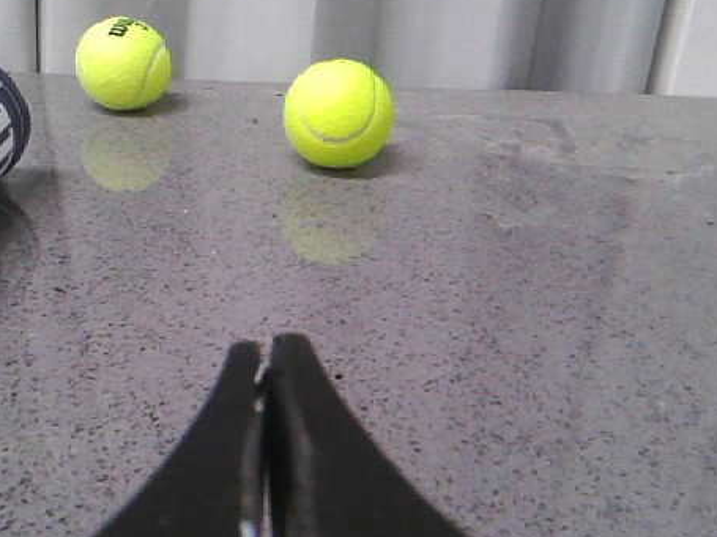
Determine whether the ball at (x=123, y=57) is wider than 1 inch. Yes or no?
yes
